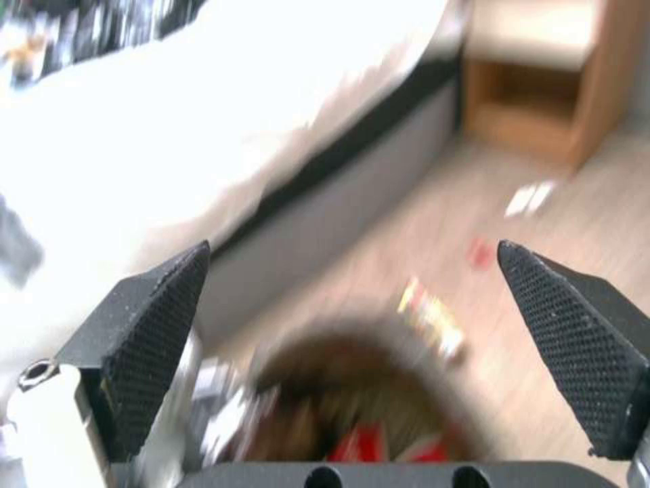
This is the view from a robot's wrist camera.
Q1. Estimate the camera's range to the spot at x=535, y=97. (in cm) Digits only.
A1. 123.6

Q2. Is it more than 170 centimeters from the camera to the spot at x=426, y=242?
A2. No.

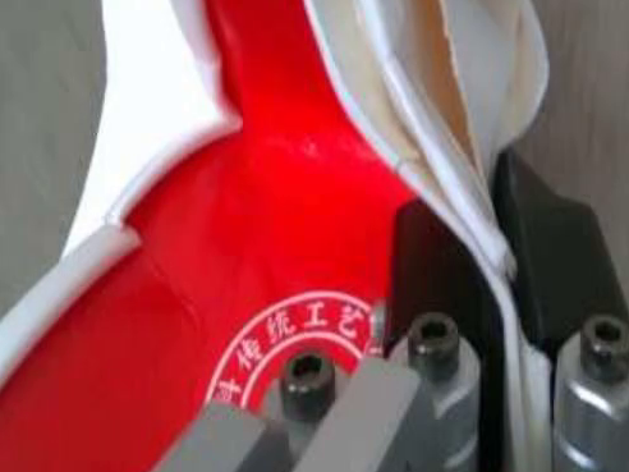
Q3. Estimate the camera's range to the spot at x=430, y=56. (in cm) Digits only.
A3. 12.2

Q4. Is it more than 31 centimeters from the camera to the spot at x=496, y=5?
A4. No.

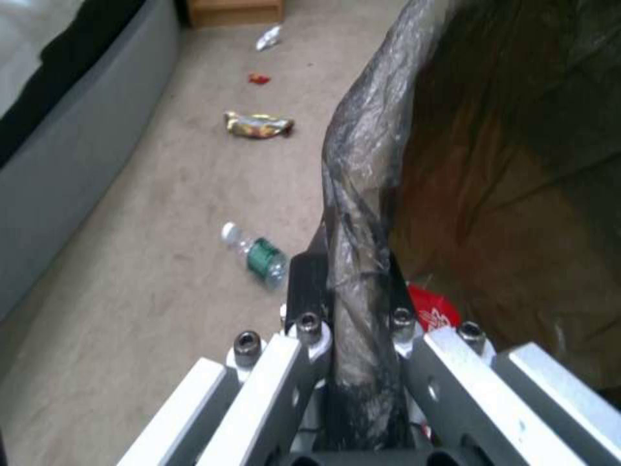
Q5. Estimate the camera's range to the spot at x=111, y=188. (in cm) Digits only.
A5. 85.6

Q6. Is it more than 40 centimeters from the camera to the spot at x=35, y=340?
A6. Yes.

